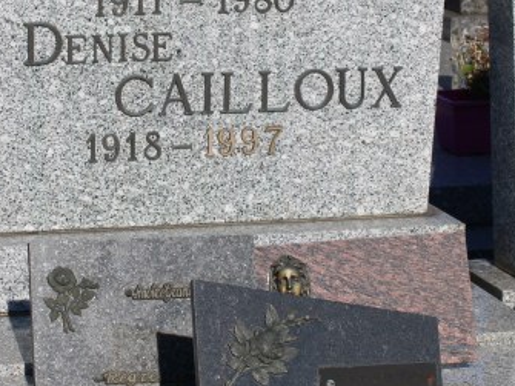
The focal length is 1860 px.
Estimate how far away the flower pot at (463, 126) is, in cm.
654.3
